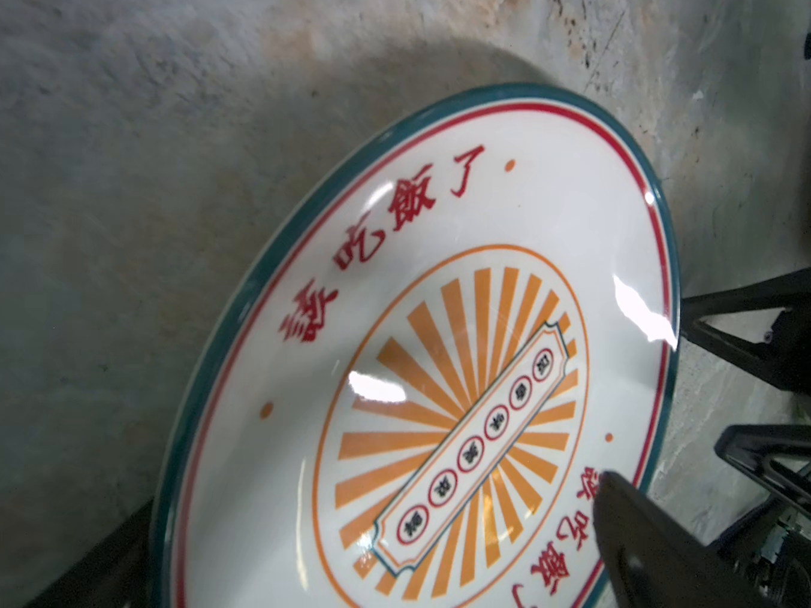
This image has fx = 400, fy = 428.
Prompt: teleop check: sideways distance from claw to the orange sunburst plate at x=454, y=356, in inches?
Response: 0.7 in to the right

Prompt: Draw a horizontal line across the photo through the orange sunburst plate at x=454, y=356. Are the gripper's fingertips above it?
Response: no

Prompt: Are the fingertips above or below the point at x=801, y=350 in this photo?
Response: below

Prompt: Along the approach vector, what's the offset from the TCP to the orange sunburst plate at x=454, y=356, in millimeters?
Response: 40 mm

